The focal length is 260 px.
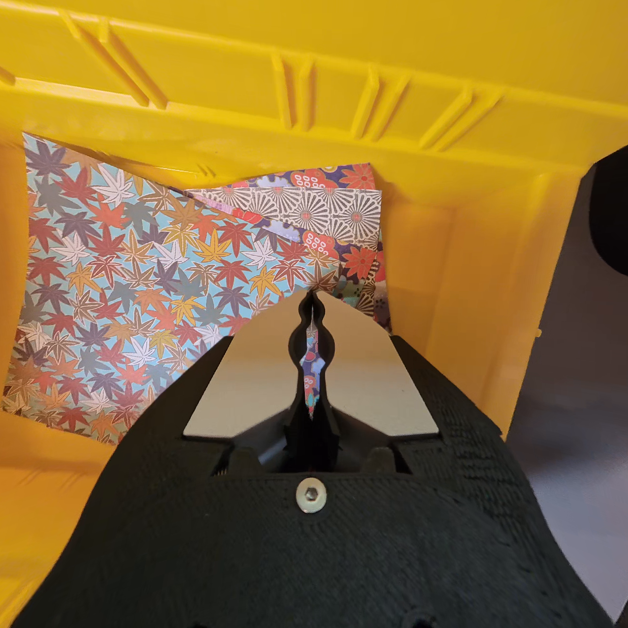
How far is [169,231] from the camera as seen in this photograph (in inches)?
5.28

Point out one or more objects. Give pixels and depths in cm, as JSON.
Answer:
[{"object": "maple-leaf sheet", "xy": [136, 288], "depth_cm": 14.1}, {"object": "floral origami sheet", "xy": [310, 374], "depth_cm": 15.2}, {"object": "yellow bin", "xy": [476, 271], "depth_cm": 12.2}]

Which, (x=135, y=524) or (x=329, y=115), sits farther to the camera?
(x=329, y=115)

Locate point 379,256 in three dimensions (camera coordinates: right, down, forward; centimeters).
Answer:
(3.4, -3.0, 13.6)

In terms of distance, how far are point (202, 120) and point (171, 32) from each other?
29mm

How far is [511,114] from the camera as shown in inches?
2.76

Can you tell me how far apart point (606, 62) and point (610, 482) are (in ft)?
0.81

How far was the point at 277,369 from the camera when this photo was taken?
0.08m

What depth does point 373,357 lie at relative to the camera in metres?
0.09

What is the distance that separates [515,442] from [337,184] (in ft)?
0.62

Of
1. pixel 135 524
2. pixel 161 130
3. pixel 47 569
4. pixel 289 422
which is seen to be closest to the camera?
pixel 135 524

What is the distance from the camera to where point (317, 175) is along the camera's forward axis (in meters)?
0.11

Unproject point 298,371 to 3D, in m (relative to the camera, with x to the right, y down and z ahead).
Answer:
(-0.005, 0.018, 0.081)

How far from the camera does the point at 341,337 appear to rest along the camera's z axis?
0.10 metres

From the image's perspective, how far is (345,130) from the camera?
0.09 metres

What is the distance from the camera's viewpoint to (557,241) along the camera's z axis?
97mm

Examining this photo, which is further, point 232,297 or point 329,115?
point 232,297

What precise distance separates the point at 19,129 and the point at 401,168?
15.8cm
